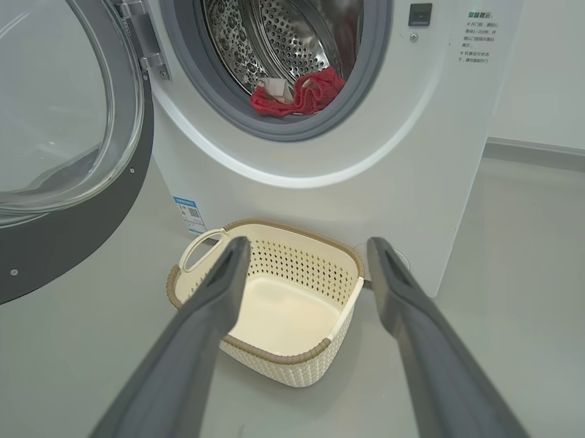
the point at <178, 275> depth: 18.8 inches
real distance the point at <296, 134> to the clothes at <300, 95>: 3.5 inches
the point at <201, 73> depth value: 19.5 inches
depth reading for the basket at <278, 365>: 15.3 inches
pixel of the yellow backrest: yellow backrest not visible
